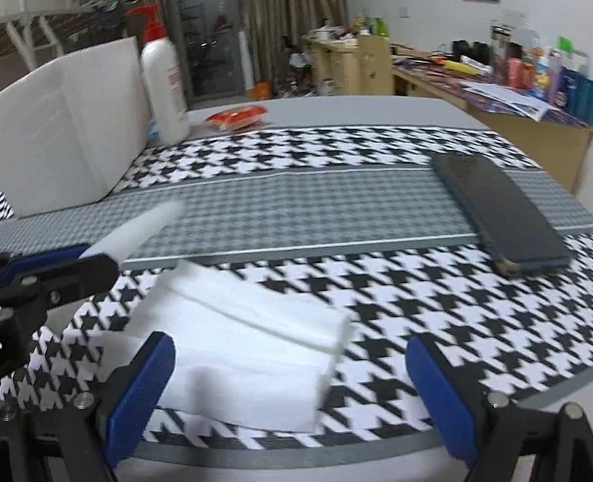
Depth check: which is nearer the camera, pixel (104,83) or pixel (158,235)?
[A] pixel (158,235)
[B] pixel (104,83)
-> A
From where the camera sits, does pixel (262,354) lie nearer than pixel (83,311)?
[A] No
[B] Yes
-> B
Does pixel (40,315) appear closer to the camera than pixel (152,447) in this picture?
[A] Yes
[B] No
-> A
Estimate the camera's range to pixel (340,433).
[A] 11 cm
[B] 5 cm
[C] 2 cm
[D] 1 cm
-> A
